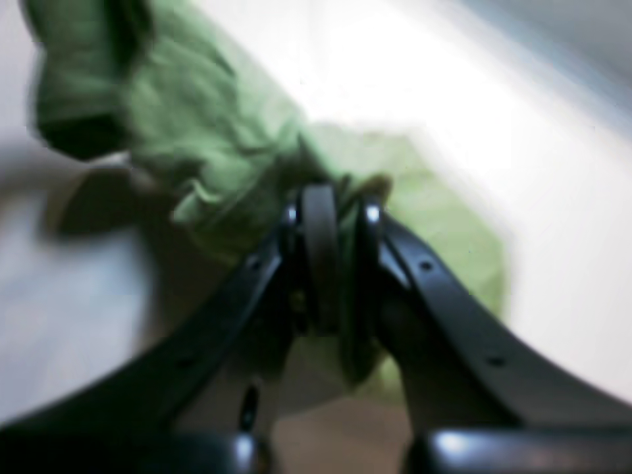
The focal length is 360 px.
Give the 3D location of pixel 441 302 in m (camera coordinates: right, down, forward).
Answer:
(0.024, 0.013, 0.068)

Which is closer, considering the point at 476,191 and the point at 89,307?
the point at 89,307

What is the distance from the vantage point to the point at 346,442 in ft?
0.77

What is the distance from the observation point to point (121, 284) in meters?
0.27

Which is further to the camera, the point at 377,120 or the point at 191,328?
the point at 377,120

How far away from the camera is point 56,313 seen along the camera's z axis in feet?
0.83

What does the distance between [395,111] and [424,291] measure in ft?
1.17

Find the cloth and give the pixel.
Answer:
(210, 145)

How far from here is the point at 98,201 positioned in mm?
294

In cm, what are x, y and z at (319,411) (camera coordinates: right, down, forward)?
(0.3, 11.6, 24.0)

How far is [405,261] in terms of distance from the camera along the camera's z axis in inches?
3.18

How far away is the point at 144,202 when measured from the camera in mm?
299

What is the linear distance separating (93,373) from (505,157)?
1.358 ft

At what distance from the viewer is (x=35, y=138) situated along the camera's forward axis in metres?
0.32

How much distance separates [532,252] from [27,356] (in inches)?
15.67

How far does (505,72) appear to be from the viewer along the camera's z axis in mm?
457

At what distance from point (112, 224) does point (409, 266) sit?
0.891 feet

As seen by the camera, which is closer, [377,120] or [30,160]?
[30,160]
